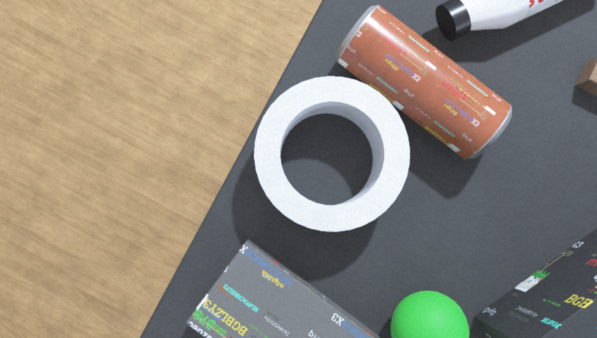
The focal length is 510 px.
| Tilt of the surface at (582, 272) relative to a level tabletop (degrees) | 90 |
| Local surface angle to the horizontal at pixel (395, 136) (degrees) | 0 |
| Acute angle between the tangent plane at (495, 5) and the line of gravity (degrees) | 59 |
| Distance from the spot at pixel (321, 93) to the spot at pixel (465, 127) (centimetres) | 11 |
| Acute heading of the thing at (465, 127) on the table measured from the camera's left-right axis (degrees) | 38 |
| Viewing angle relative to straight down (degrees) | 5 |
